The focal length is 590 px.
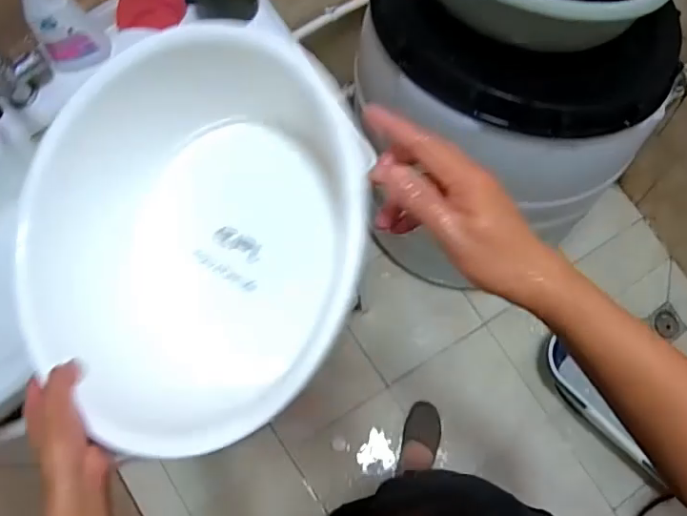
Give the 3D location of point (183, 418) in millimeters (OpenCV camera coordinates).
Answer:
(-134, 127, 455)

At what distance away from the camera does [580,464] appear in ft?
4.196

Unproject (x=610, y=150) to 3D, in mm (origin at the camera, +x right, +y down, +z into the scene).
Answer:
(436, -187, 893)

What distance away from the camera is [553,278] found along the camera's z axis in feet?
1.128

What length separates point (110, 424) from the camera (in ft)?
1.459

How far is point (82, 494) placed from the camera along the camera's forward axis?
1.292ft

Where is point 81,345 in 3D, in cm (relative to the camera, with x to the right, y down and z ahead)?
(-24.8, 7.5, 50.7)

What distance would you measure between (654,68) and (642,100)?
7.3 centimetres

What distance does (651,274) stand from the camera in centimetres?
147.9

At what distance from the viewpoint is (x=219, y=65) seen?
55.6 centimetres

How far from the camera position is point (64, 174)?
1.679 feet

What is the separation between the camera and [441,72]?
780 millimetres

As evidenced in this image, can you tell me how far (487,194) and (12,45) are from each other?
73.4 cm

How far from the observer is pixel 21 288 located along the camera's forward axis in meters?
0.500
